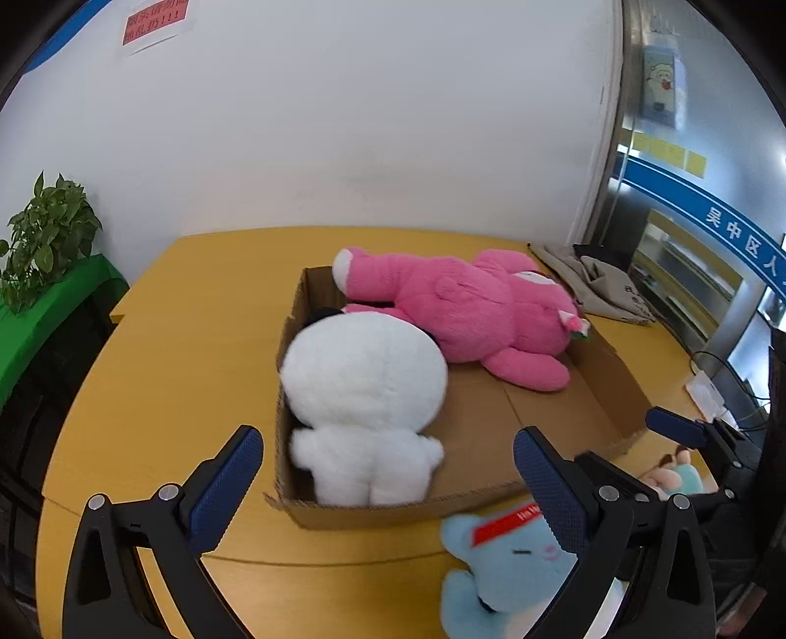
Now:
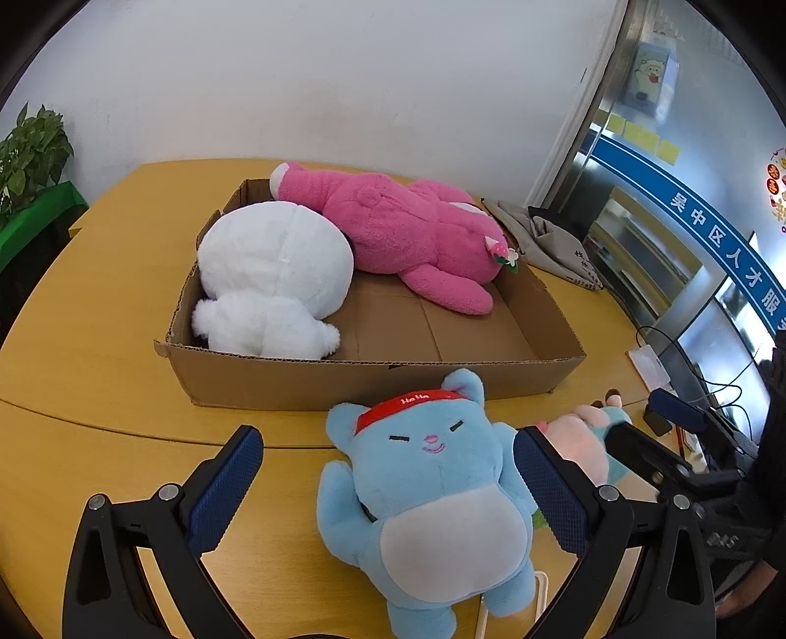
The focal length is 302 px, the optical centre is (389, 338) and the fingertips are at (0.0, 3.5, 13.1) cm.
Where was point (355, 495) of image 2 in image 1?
[476, 597]
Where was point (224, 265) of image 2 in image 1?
[322, 400]
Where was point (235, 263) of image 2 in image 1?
[336, 399]
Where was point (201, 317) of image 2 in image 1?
[301, 450]
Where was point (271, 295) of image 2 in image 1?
[380, 430]
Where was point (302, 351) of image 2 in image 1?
[415, 476]
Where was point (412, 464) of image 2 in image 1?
[535, 573]
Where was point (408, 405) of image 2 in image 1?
[526, 520]
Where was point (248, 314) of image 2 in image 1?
[358, 451]
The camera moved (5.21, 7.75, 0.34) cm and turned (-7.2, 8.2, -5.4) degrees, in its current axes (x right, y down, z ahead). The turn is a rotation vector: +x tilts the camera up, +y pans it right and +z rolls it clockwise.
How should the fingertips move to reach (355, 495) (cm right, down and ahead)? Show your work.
Match in image 1: (476, 597)
Lens distortion: too large to triangulate
Estimated depth ≈ 20.5 cm
Right of the camera ≈ -2.5 cm
Down from the camera ≈ 11.8 cm
From the fingertips = (right, down, depth) - fingertips = (-2.5, 11.8, 20.5) - (0.0, 3.5, 13.1) = (-2.5, 8.3, 7.4) cm
Would closing now pinch that exact spot? no
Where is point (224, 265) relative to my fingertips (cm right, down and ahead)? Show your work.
Match in image 1: (322, 400)
Lens distortion: too large to triangulate
Estimated depth ≈ 22.9 cm
Right of the camera ≈ -14.3 cm
Down from the camera ≈ -6.3 cm
From the fingertips = (right, down, depth) - fingertips = (-14.3, -6.3, 22.9) - (0.0, 3.5, 13.1) = (-14.3, -9.8, 9.8) cm
Would closing now pinch that exact spot? no
